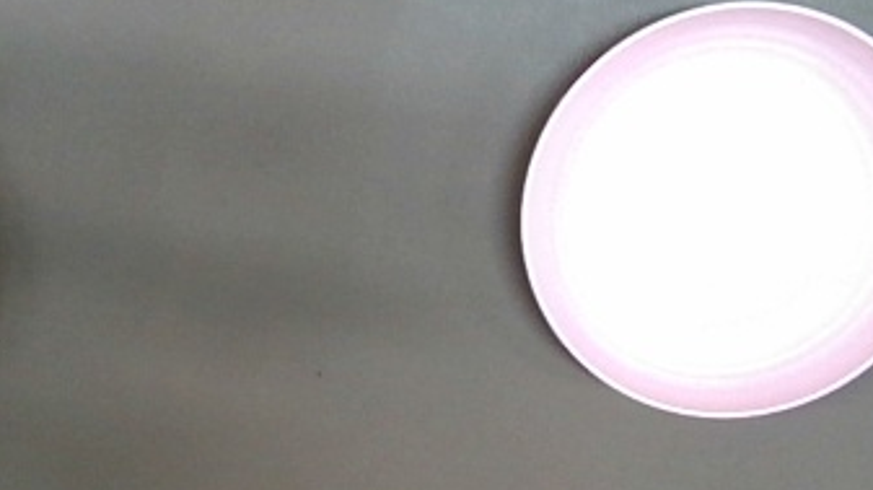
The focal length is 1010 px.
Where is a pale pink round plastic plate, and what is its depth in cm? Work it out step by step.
Position in the image: (739, 190)
Edge pixels: (739, 3), (739, 416)
Span in the image = 416 - 3 = 413 px
Physical span ~ 19.6 cm
Depth = focal length * physical span / span in the image = 1010 * 19.6 / 413 = 47.9 cm
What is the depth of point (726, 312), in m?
0.491
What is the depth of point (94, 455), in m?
0.563
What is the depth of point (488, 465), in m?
0.536
